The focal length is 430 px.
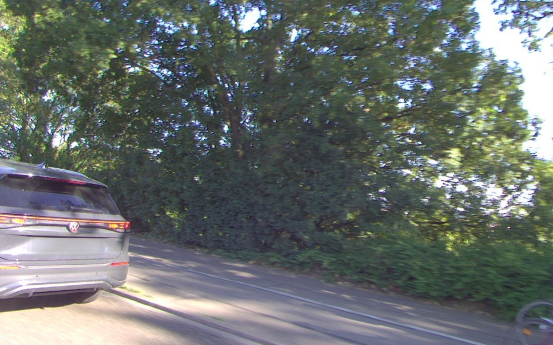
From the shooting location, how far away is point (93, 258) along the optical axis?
439 cm

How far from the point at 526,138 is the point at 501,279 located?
439 cm

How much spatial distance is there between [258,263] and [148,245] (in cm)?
563

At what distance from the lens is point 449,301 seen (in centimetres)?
756

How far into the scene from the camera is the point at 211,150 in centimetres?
1197

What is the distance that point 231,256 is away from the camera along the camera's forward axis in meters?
10.8

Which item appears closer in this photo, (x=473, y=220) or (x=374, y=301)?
(x=374, y=301)

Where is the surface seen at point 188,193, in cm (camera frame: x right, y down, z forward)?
(-230, 55, 1188)

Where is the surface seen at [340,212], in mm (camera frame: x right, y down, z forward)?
(1438, 865, 9528)

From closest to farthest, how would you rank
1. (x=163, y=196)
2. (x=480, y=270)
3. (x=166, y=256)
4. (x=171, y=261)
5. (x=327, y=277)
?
1. (x=480, y=270)
2. (x=327, y=277)
3. (x=171, y=261)
4. (x=166, y=256)
5. (x=163, y=196)

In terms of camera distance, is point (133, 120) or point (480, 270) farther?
point (133, 120)

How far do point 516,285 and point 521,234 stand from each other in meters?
1.27

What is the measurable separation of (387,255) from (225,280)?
10.5ft

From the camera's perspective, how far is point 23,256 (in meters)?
3.84

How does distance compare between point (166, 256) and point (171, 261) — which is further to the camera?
point (166, 256)

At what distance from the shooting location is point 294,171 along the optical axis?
10152mm

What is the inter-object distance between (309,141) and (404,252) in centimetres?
311

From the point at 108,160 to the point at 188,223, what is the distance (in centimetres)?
453

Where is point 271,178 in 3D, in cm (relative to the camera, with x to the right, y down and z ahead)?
(-11, 15, 1055)

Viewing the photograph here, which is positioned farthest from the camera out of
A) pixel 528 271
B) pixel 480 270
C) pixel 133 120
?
pixel 133 120

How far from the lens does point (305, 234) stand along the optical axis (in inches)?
378

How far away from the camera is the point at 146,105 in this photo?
12.3m

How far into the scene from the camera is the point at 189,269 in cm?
896
